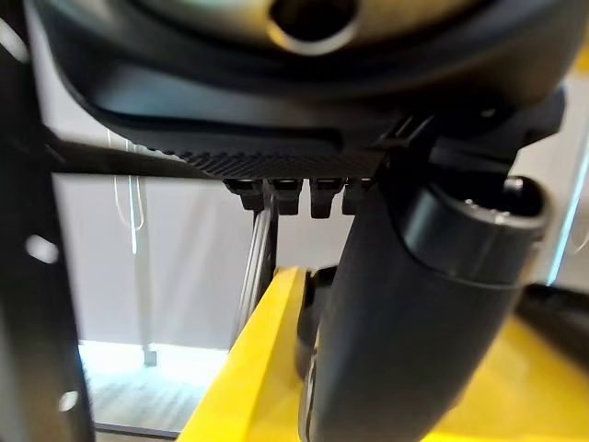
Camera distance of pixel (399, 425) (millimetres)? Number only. 81
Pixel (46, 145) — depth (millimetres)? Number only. 105
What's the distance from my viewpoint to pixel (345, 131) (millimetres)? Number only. 61
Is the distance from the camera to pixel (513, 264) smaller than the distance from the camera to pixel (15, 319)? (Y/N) Y
